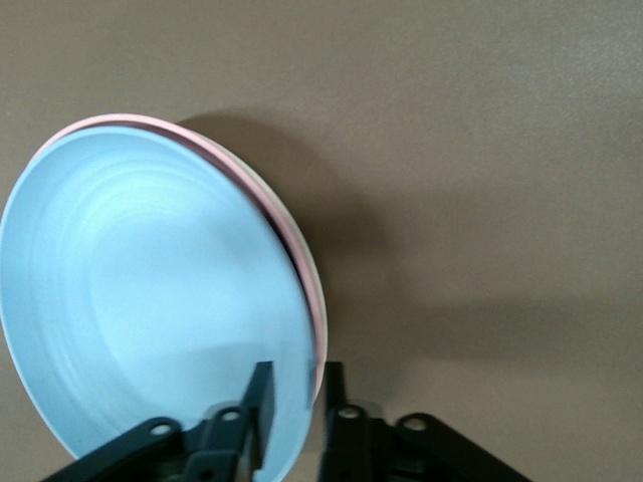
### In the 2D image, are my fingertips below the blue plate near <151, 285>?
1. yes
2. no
1

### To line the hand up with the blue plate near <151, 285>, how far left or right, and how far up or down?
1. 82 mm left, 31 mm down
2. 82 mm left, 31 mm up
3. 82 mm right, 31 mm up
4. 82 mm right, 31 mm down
2

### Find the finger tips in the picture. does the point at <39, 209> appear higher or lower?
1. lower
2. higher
2

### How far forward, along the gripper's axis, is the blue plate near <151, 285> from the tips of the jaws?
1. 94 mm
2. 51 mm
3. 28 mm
2

